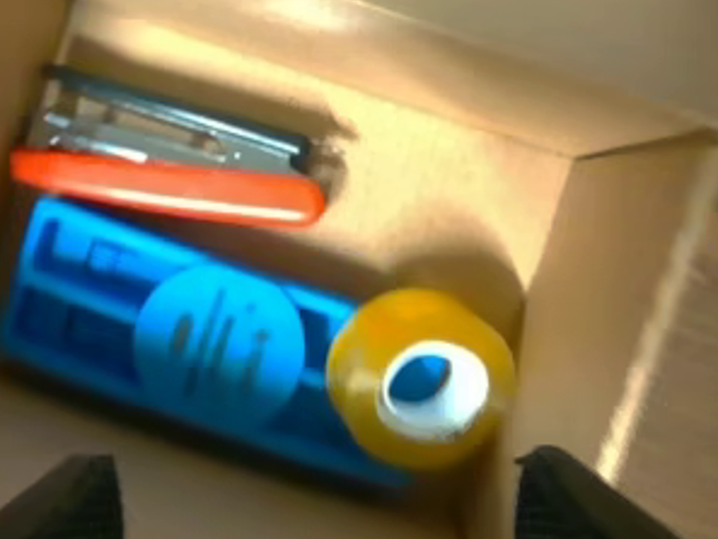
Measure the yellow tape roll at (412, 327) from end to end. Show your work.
Physical size ≈ 5.8 cm
Edges: (347, 324), (489, 437)
Size in pixels = √((489 - 347)² + (437 - 324)²) = 181 px
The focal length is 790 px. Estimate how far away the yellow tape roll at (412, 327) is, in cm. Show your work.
Distance = focal length × physical size / size in pixels = 790 × 5.8 / 181 = 25.3 cm
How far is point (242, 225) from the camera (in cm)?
27.2
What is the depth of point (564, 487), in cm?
8.2
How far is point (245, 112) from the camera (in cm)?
27.2
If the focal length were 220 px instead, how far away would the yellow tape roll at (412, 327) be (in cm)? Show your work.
Distance = focal length × physical size / size in pixels = 220 × 5.8 / 181 = 7.0 cm
